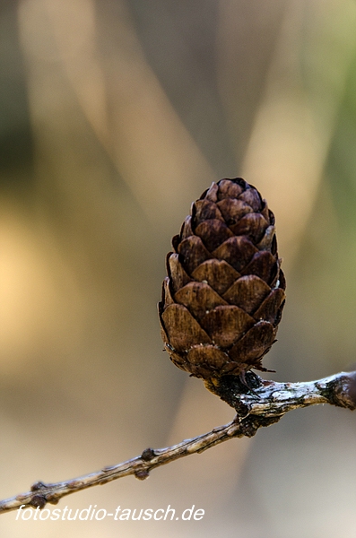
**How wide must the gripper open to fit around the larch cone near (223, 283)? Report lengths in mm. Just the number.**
18

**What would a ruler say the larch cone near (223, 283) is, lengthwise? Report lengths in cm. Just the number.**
3.1

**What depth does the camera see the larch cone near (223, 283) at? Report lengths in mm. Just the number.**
107

